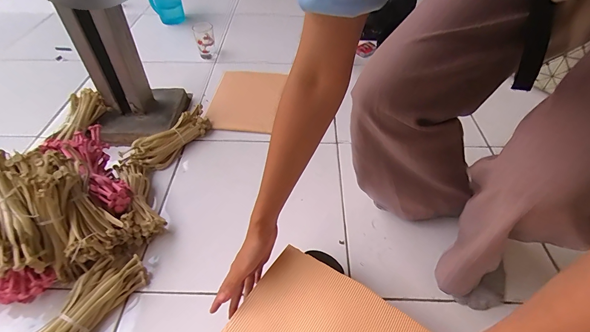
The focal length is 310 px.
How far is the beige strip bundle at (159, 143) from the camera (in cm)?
79.7
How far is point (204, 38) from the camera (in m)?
1.061
